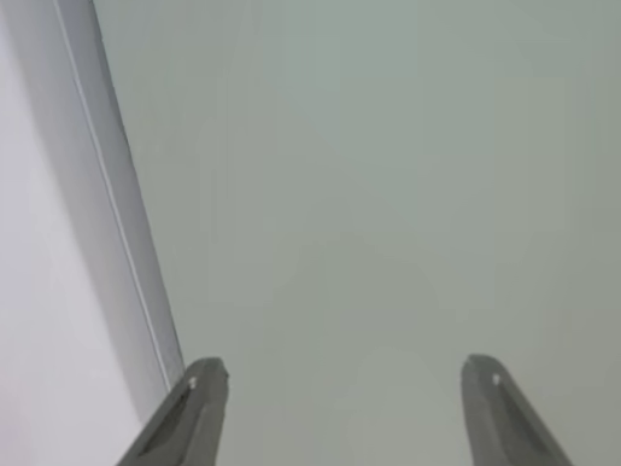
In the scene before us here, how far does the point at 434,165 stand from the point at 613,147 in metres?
0.09

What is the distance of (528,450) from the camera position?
0.264 feet

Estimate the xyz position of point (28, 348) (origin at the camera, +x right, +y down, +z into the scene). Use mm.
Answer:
(-168, 69, 352)

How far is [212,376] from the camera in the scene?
0.10 m

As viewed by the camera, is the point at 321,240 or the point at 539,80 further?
the point at 321,240

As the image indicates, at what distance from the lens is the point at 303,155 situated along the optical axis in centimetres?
31.1

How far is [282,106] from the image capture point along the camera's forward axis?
0.30 metres

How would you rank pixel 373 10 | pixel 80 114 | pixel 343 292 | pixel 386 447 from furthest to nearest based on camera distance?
pixel 386 447
pixel 343 292
pixel 80 114
pixel 373 10

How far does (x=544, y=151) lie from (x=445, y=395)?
0.17m

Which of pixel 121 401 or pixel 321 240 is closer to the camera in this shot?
pixel 321 240

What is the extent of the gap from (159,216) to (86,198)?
38 millimetres

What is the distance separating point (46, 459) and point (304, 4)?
33.2 centimetres

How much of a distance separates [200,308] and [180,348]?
34 mm

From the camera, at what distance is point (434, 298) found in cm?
34.3

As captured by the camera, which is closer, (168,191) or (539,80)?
(539,80)

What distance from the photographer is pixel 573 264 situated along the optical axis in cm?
33.2

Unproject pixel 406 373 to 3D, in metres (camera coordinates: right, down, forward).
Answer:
(0.062, 0.090, 0.367)

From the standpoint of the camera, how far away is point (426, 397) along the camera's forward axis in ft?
1.23

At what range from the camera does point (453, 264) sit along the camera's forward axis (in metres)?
0.33

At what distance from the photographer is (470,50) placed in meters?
0.29

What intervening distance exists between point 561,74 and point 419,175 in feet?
0.27

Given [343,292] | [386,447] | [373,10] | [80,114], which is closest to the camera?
[373,10]

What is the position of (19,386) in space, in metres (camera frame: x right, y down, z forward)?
(-0.182, 0.096, 0.366)
